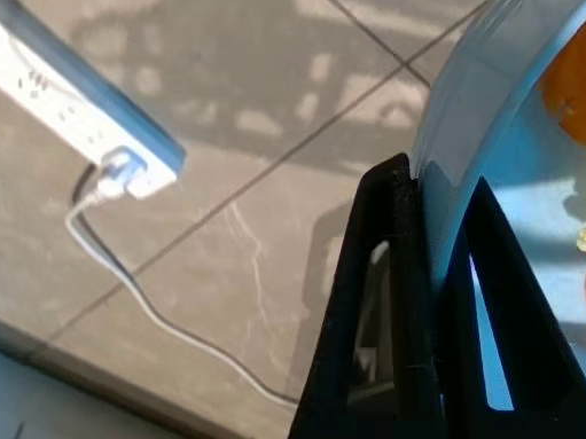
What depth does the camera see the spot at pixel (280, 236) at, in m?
0.75 m.
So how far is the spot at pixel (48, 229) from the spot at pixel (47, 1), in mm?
275 mm.
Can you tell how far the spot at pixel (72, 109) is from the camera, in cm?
62 cm.
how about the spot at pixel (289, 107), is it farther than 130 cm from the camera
No.
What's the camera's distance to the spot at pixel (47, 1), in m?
0.59 m.
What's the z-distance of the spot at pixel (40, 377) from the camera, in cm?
99 cm.
